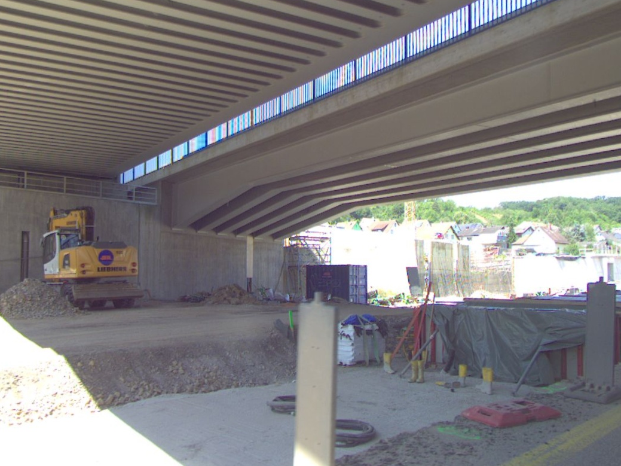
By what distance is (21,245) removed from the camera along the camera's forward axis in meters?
28.5

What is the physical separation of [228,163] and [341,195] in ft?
23.5

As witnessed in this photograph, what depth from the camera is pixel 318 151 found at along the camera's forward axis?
24.1 m

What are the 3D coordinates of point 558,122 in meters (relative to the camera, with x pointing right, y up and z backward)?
(6.77, 2.93, -17.57)

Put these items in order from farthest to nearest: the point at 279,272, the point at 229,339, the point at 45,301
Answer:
the point at 279,272
the point at 45,301
the point at 229,339

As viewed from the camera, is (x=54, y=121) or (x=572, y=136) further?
(x=54, y=121)

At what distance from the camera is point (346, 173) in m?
25.5

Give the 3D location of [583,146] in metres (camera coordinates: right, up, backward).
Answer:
(8.65, 2.64, -20.47)

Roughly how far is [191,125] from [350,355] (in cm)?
1256

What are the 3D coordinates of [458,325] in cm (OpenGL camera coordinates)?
(308, -188, -1302)

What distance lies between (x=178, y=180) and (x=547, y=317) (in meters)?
26.9

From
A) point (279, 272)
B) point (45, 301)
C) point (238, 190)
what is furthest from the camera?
point (279, 272)

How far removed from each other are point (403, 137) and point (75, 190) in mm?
20418

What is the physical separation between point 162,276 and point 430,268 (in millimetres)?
28724

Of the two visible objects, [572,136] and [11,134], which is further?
[11,134]

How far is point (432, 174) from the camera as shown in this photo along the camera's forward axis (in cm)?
2618

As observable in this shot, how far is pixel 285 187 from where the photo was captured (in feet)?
96.4

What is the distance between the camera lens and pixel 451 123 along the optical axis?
18.6 metres

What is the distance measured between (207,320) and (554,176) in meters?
15.8

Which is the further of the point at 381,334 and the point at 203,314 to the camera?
the point at 203,314

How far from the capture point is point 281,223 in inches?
1523

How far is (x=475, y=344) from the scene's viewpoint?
12.6 m

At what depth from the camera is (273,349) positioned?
43.0ft
